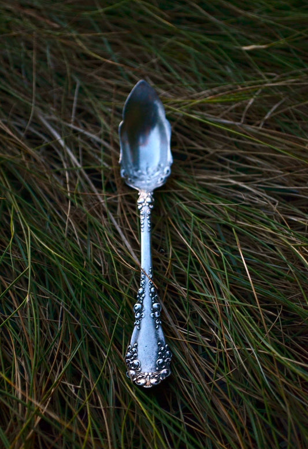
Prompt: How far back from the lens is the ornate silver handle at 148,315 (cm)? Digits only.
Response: 28.4

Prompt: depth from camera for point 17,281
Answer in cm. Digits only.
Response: 30.2

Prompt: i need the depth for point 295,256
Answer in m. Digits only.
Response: 0.305

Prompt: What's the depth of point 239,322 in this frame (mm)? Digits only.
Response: 283

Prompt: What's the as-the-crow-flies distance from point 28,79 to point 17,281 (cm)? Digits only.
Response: 14.8

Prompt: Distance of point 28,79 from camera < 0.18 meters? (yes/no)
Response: no

